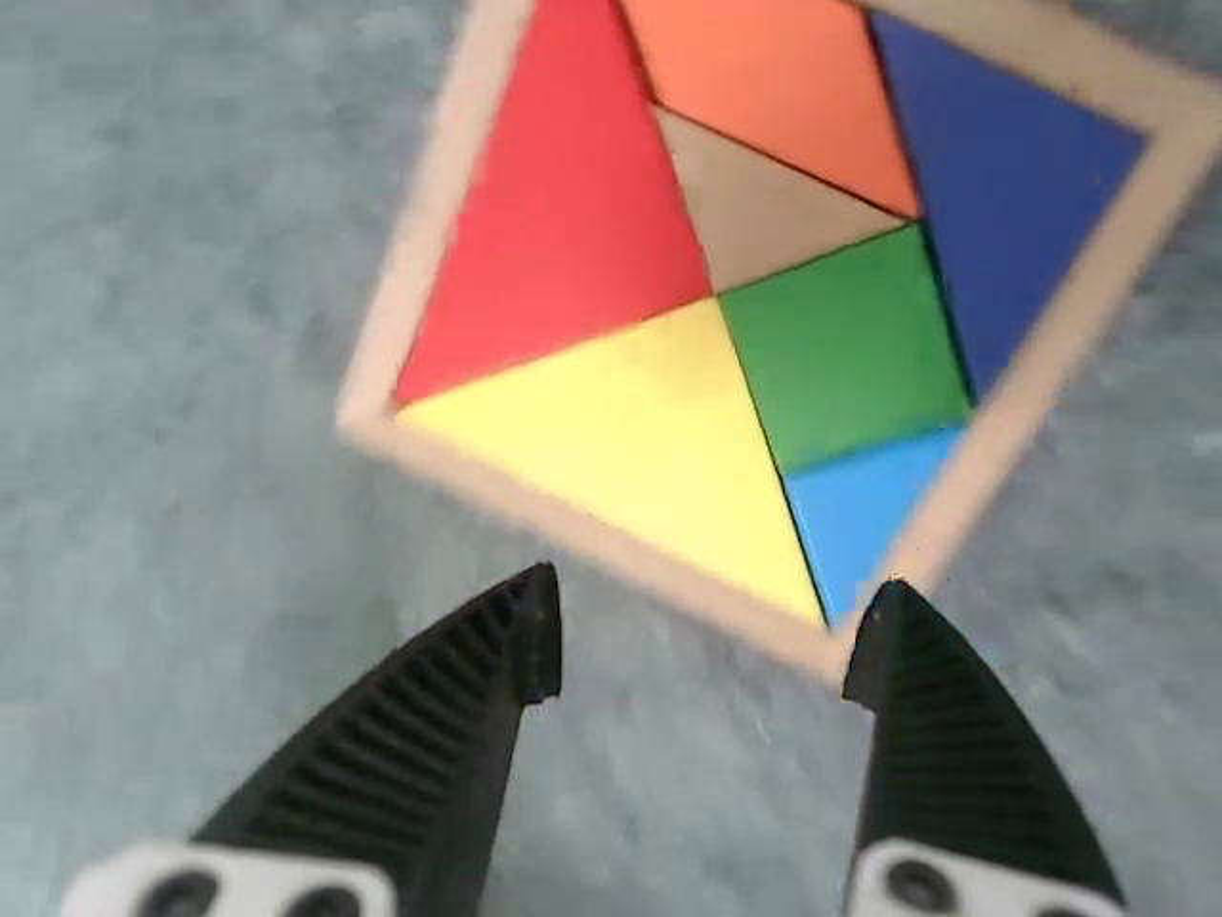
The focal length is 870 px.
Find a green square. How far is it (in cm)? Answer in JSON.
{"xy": [841, 354], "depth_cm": 17.2}
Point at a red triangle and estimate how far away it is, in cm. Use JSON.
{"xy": [556, 211], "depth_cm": 18.0}
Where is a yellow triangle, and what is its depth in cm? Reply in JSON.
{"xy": [631, 440], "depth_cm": 19.0}
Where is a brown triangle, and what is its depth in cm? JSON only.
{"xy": [764, 211], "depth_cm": 16.8}
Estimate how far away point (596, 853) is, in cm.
22.5
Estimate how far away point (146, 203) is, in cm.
20.9
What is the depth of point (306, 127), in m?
0.19
